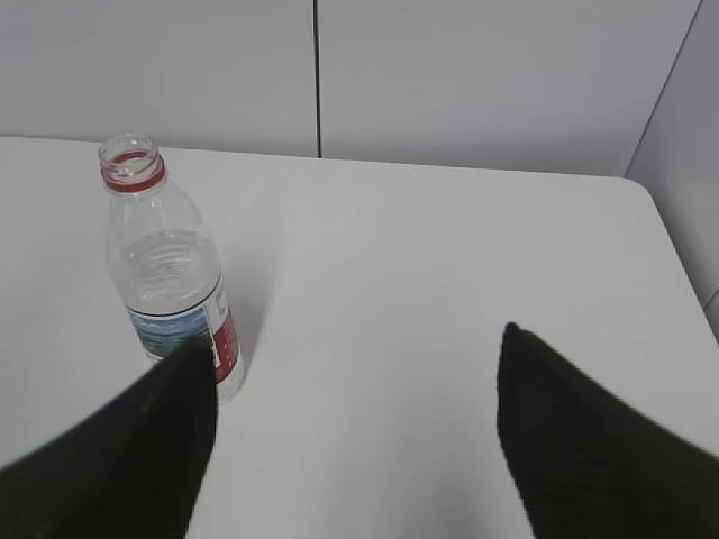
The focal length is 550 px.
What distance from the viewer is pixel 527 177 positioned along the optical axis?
25.06 inches

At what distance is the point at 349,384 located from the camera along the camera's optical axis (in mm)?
444

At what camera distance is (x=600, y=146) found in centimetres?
67.3

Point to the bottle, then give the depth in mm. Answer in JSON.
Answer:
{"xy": [169, 276], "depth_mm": 326}

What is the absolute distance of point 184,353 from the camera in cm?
10.5

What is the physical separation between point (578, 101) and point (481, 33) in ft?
0.477

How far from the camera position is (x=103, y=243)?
54.8cm

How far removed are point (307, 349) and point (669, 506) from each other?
41.2 cm

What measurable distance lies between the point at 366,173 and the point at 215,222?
0.593 feet

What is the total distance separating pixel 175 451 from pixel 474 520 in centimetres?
33.3

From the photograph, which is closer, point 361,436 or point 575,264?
point 361,436

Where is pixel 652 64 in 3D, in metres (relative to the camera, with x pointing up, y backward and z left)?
(0.199, -0.598, -0.312)

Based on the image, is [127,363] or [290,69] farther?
[290,69]

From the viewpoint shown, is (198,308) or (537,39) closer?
(198,308)

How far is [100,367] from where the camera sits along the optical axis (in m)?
0.450

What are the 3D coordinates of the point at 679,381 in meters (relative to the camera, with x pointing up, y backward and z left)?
(-0.108, -0.453, -0.258)

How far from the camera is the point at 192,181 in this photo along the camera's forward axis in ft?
2.028

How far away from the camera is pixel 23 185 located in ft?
1.988
